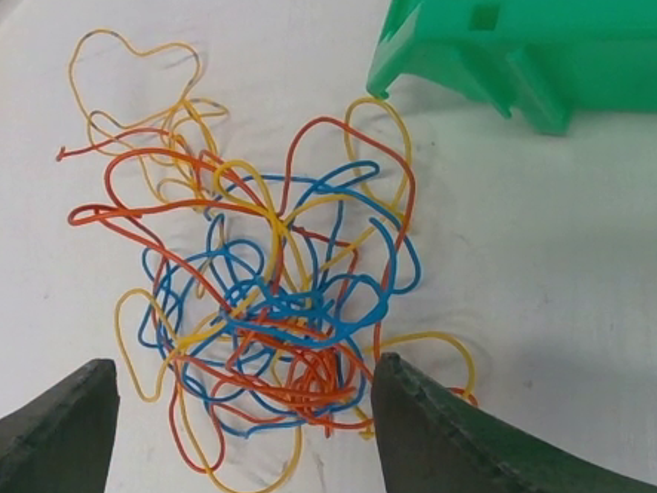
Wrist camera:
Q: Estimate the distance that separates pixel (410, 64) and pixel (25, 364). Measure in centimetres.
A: 28.4 cm
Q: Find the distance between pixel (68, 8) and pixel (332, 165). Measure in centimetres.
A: 23.1 cm
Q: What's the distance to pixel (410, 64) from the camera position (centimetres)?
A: 19.4 cm
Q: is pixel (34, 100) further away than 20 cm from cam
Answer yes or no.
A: yes
